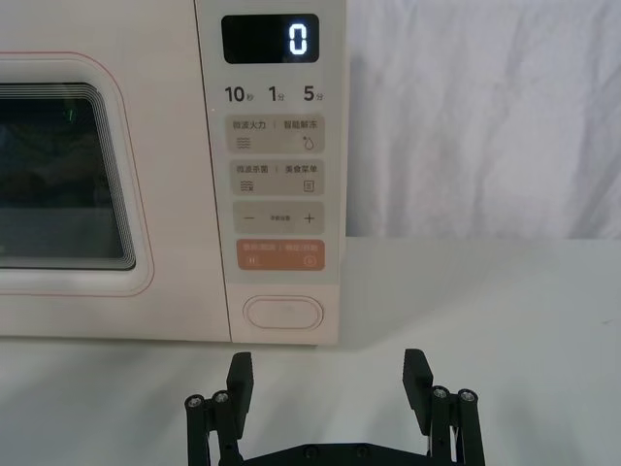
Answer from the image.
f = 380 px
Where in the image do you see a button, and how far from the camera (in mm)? column 282, row 313, 276 mm
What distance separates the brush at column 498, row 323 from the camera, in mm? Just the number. Can't see any brush.
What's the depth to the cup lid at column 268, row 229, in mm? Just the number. No cup lid in view.
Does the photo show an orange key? Yes.
